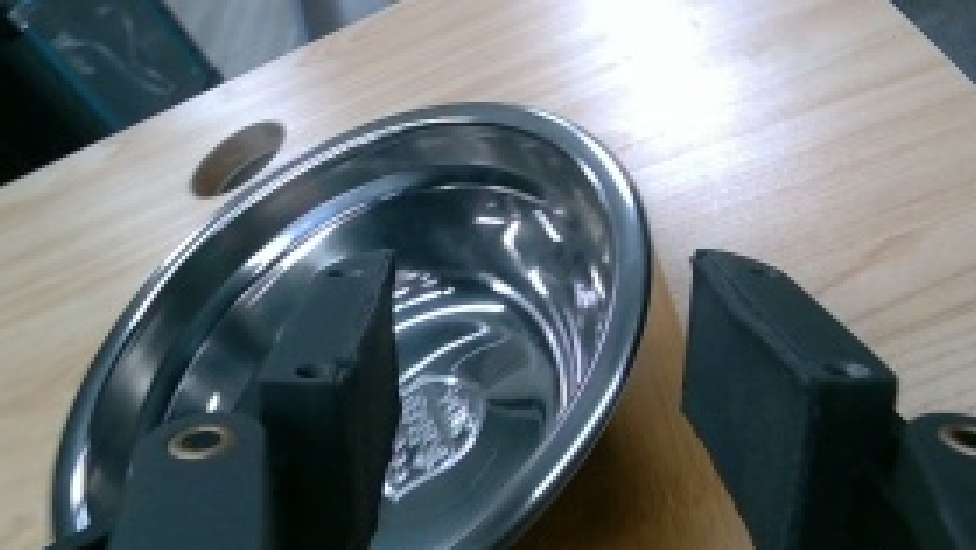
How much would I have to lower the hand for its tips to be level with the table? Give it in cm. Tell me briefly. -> To bring its tips level with the table, the hand must descend 6.7 cm.
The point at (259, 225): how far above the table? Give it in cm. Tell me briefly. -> Measured up from the table, the point at (259, 225) is at 4.0 cm.
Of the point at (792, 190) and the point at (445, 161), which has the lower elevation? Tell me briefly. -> Of the point at (792, 190) and the point at (445, 161), the point at (792, 190) is lower.
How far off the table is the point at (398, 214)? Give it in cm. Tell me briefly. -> The point at (398, 214) is 2.8 cm above the table.
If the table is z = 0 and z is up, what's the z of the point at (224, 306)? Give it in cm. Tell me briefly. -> The point at (224, 306) is 2.9 cm above the table.
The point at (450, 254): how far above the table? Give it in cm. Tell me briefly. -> Relative to the table, the height of the point at (450, 254) is 2.0 cm.
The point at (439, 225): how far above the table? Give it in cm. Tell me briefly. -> Relative to the table, the height of the point at (439, 225) is 2.5 cm.
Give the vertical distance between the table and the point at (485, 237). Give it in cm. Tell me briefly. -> Measured up from the table, the point at (485, 237) is at 2.2 cm.
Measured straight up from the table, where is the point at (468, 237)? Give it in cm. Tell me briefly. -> The point at (468, 237) is 2.2 cm above the table.
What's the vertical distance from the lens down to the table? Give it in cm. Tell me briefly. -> The lens's height over the table is 15.0 cm.
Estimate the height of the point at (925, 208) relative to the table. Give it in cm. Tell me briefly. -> The point at (925, 208) is 0.0 cm above the table.
